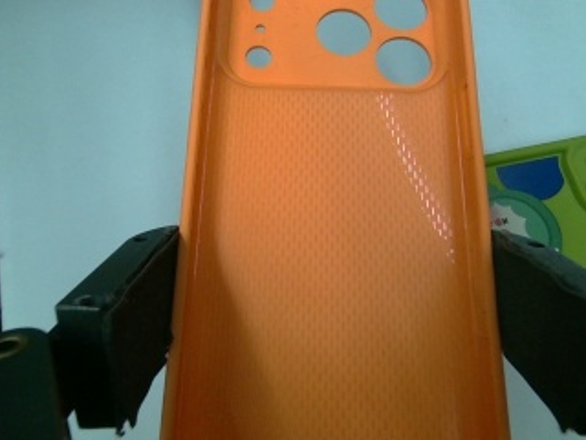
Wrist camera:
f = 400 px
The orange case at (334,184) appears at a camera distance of 95 millimeters.
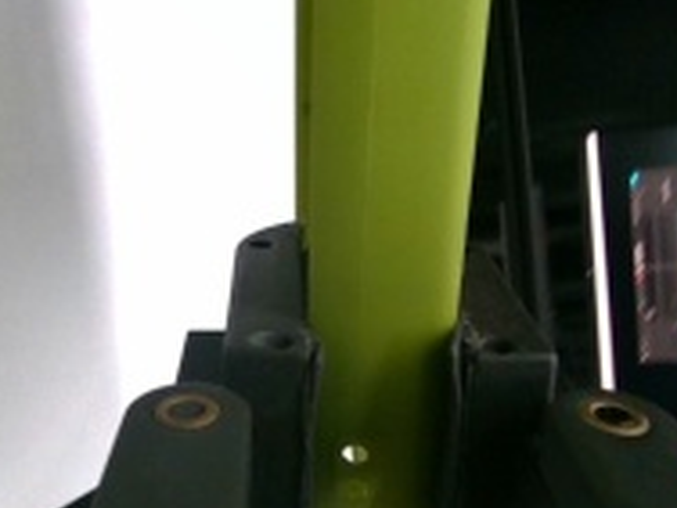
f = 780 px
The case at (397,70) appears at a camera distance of 70 millimeters.
